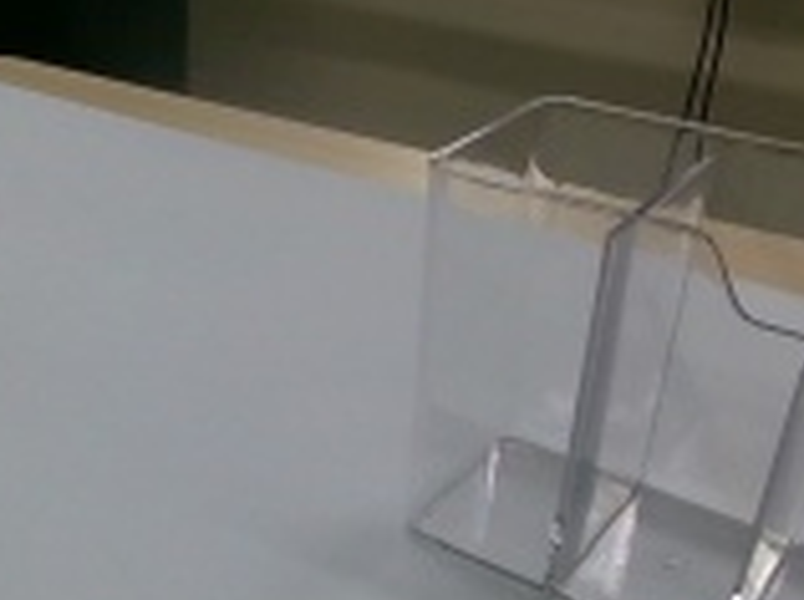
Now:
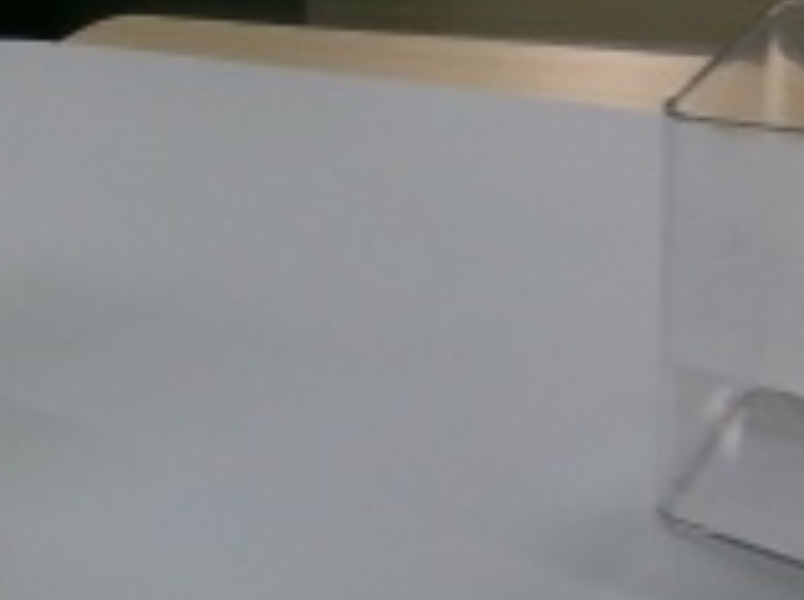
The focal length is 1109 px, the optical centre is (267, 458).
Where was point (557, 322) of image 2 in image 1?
[350, 366]
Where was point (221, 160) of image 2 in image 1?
[73, 191]
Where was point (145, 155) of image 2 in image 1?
[1, 177]
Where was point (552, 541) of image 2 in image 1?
[312, 542]
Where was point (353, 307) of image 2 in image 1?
[172, 331]
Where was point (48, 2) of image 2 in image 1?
out of view
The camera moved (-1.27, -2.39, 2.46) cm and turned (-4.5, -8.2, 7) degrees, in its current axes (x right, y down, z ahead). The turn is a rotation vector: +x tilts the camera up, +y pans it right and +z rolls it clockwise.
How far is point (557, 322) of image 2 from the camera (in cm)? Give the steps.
Match in image 1: (350, 366)
Lens distortion: small
Corrected for the turn = (350, 366) rotated by (4.5, 8.2, -7) degrees = (496, 255)
Parallax in y = 255 - 322 = -67 px
Pixels from centre = 255 - 458 = -203 px
Depth = (focal length * move down - pixels from centre * move ahead) / parallax = (1109 * (-2.39) - (-203) * 2.46) / (-67) = (-2650.51 - (-499.38)) / (-67) = -2151.13 / (-67) = 32.1 cm
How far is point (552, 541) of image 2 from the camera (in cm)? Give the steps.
Match in image 1: (312, 542)
Lens distortion: small
Corrected for the turn = (312, 542) rotated by (4.5, 8.2, -7) degrees = (477, 439)
Parallax in y = 439 - 541 = -102 px
Pixels from centre = 439 - 458 = -19 px
Depth = (focal length * move down - pixels from centre * move ahead) / parallax = (1109 * (-2.39) - (-19) * 2.46) / (-102) = (-2650.51 - (-46.74)) / (-102) = -2603.77 / (-102) = 25.5 cm
